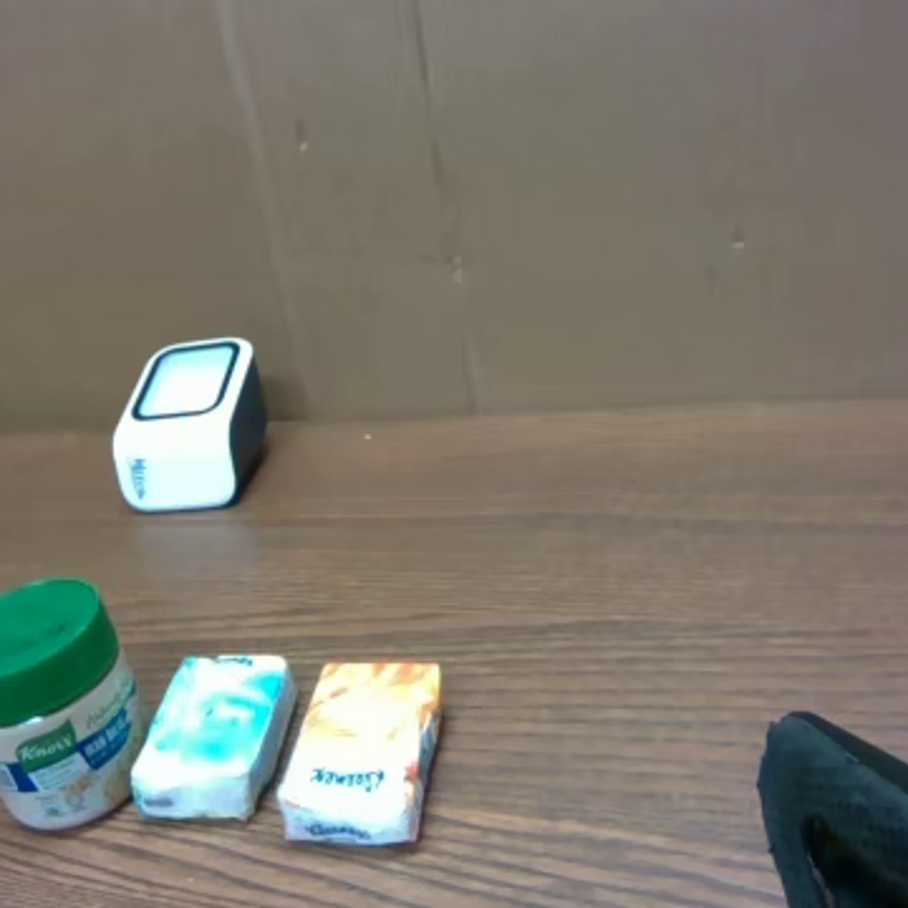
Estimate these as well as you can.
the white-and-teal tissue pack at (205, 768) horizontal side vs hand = Left
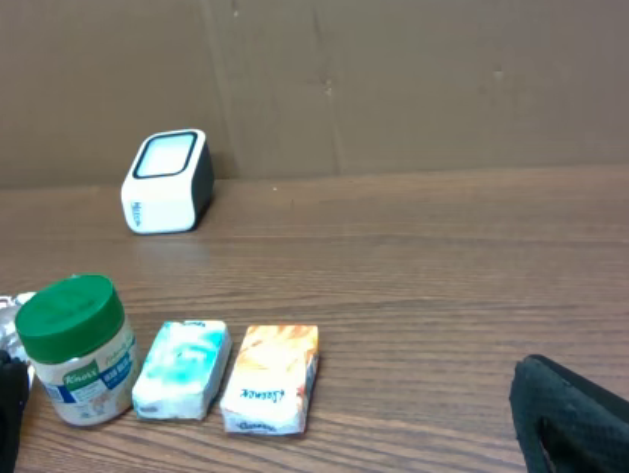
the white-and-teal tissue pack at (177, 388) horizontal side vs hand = Left
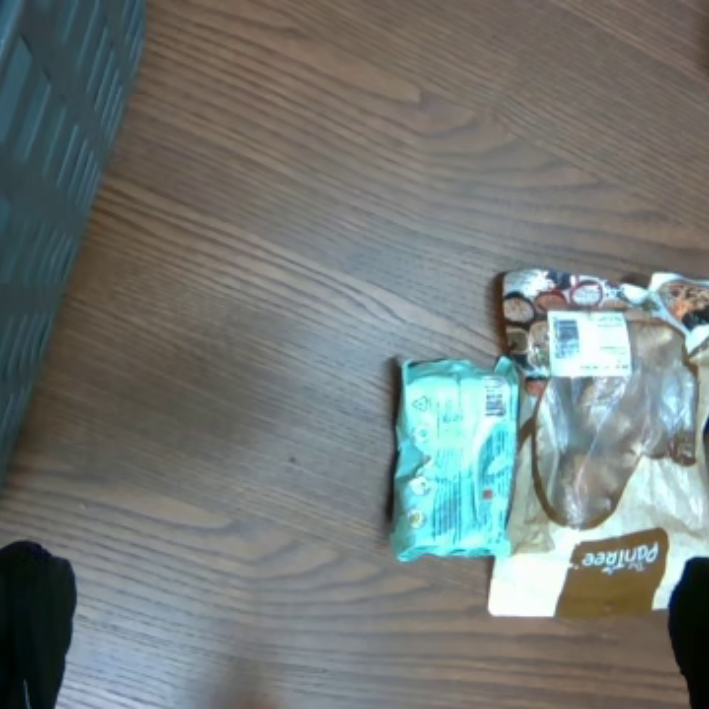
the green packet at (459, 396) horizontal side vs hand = Right
